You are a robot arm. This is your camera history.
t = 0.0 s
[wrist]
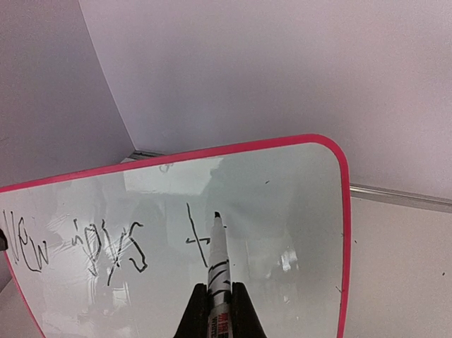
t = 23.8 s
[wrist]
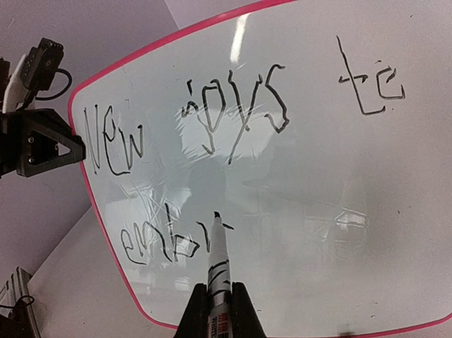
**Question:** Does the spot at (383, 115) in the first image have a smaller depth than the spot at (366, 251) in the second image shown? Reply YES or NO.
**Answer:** NO

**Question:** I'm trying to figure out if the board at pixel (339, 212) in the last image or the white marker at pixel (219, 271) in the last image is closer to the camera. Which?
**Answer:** the white marker

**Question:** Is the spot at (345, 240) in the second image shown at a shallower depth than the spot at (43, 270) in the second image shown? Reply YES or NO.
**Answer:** YES

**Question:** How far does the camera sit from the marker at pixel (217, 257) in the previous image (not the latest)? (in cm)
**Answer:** 10.8 cm

